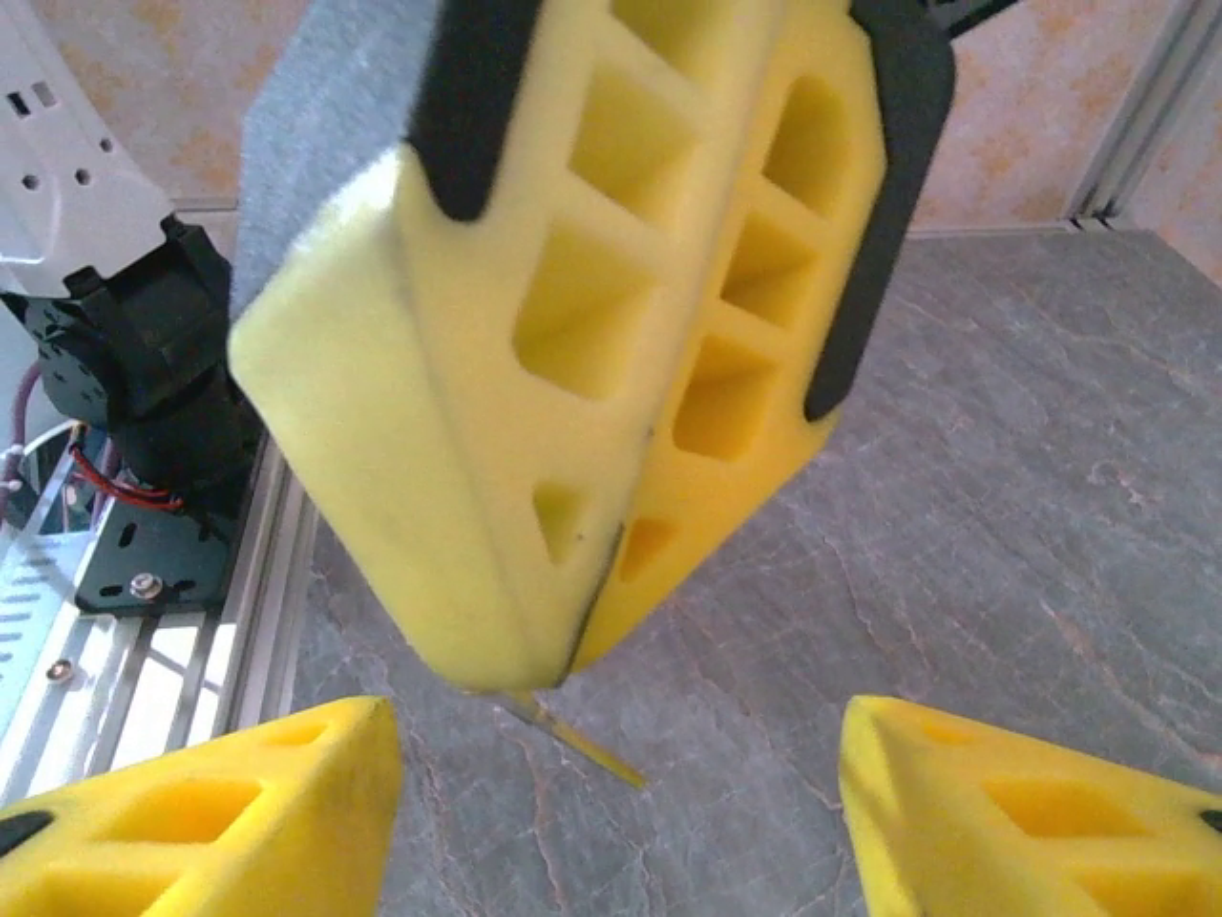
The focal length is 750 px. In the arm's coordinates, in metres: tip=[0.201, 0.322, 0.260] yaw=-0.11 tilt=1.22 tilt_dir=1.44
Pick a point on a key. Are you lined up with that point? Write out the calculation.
Key: at (577, 742)
Where the gripper would land, going straight down: (621, 733)
Offset right in the image ≈ -0.006 m
Offset up in the image ≈ 0.099 m
Image right, in the arm's axes = (cos(yaw), sin(yaw)) = (cos(-0.11), sin(-0.11)) = (0.994, -0.110)
Image up, in the arm's axes = (-sin(yaw), cos(yaw)) = (0.110, 0.994)
Move = offset right · image right + offset up · image up = -0.006 · (0.994, -0.110) + 0.099 · (0.110, 0.994) = (0.005, 0.099) m
Target = tip + move = (0.201, 0.322) + (0.005, 0.099) = (0.206, 0.421) m
Distance to move = √(0.005² + 0.099²) = 0.099 m
Lined up (within 0.02 m)? 0.099 ≥ 0.02, so no
